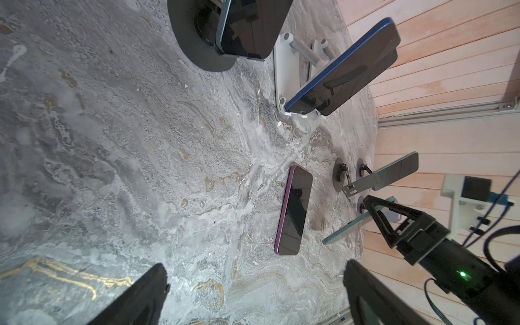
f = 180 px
<question>If the camera were pointing due south, would the blue-edged phone seen at (371, 55) be west or east of the purple-edged phone seen at (289, 234)?
Options: west | east</question>
<answer>west</answer>
<question>If a cursor that belongs on the blue-edged phone seen at (371, 55) sat on the purple-edged phone seen at (289, 234) instead, which way would it be off, right or left?
Options: left | right</question>
<answer>left</answer>
